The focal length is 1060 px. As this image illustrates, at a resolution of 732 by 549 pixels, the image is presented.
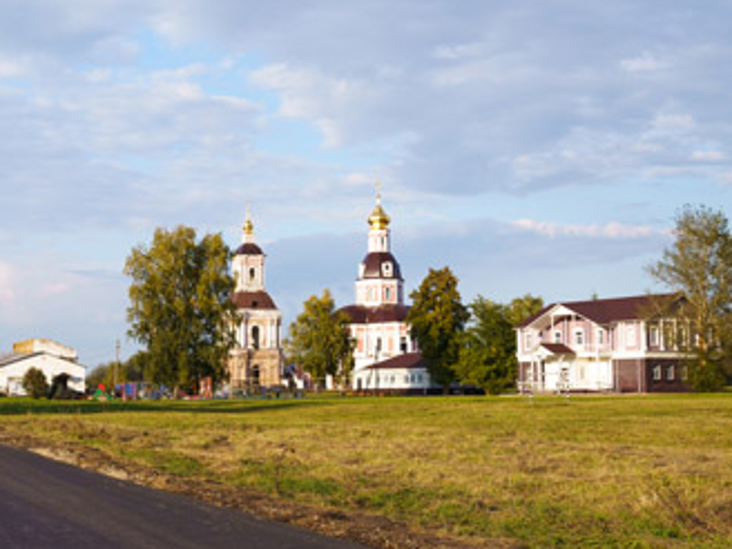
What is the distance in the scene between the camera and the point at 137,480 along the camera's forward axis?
22.0 metres

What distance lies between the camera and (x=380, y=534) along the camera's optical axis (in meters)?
14.1

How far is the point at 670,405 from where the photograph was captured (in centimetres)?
6547

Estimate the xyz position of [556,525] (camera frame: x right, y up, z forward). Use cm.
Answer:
(263, -361, 1592)

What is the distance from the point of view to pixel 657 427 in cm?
4153

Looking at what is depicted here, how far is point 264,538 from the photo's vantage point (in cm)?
1362

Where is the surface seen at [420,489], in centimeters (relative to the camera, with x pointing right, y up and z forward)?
(91, -404, 2026)

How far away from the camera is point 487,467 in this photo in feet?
79.5

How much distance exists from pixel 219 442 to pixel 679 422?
20.0 metres

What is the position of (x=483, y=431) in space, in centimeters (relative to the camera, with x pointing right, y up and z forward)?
(398, -568, 3939)

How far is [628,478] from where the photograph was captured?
21461 millimetres

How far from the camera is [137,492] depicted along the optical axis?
19385 mm

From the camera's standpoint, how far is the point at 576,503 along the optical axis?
18232mm
